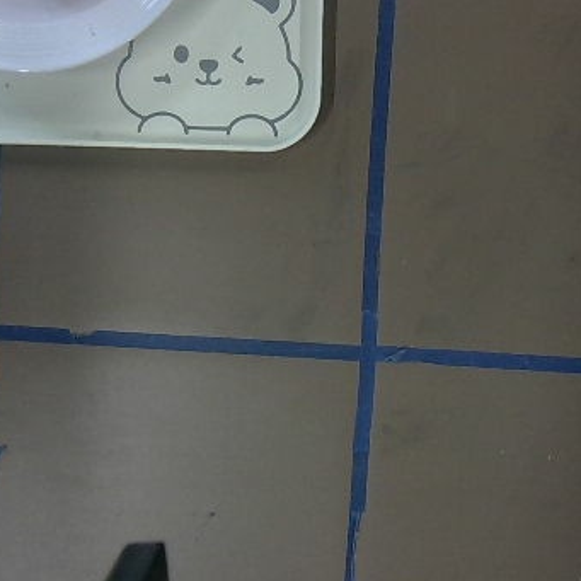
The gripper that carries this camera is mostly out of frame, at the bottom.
Prompt: Give the two-axis move, ignoring depth, that centers the gripper on the tray located at column 227, row 74. In cm, please. A rough figure will do.
Response: left 9 cm; up 14 cm

Prompt: What's the camera depth reading for the tray located at column 227, row 74, in cm? A rough figure will do.
Response: about 49 cm

